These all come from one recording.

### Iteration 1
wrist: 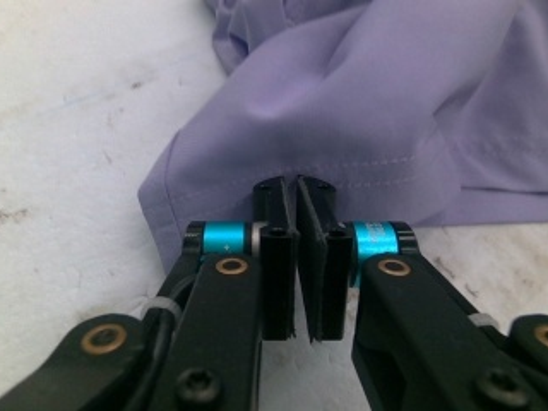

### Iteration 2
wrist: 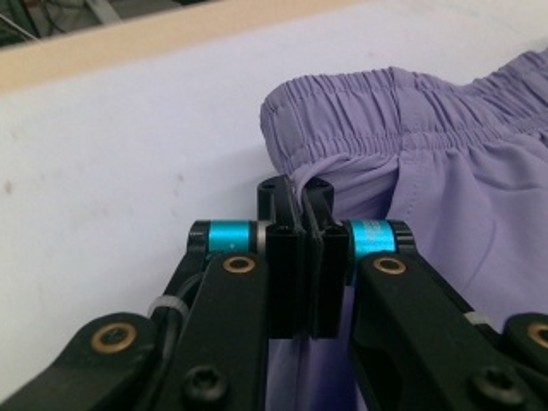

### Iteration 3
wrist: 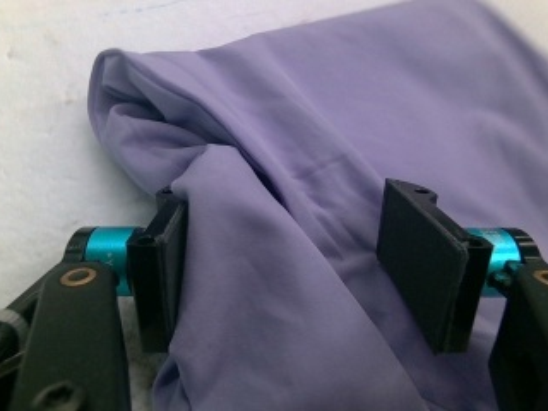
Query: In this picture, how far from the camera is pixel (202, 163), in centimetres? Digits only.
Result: 9.0
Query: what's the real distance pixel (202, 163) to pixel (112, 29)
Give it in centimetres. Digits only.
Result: 9.4
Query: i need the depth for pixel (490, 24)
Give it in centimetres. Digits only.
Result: 20.1
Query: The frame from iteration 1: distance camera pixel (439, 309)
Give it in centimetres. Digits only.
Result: 6.3
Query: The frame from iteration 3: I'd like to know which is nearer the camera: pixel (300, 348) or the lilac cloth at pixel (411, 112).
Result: pixel (300, 348)
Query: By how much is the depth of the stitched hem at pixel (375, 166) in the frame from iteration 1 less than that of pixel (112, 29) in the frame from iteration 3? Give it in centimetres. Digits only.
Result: 4.8
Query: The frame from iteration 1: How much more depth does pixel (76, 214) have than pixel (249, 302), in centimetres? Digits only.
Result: 6.0
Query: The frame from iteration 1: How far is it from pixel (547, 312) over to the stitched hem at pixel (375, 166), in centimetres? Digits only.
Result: 7.5
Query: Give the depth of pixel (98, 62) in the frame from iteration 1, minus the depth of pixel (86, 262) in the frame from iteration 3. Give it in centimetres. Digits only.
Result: 9.7
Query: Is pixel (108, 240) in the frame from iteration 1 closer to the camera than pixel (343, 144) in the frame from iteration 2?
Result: yes
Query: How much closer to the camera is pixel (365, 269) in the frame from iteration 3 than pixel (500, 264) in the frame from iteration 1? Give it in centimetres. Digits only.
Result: 2.3
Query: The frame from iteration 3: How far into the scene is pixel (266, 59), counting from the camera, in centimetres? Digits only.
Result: 14.0
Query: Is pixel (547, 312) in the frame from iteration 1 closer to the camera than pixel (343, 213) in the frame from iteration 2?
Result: yes
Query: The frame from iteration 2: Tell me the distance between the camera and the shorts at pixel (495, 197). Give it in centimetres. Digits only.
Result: 15.3
